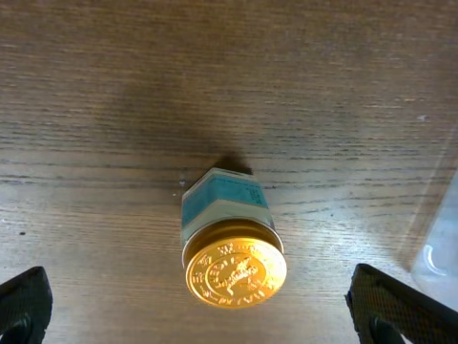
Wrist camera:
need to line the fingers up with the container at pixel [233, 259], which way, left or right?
Right.

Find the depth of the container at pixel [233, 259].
11 centimeters.

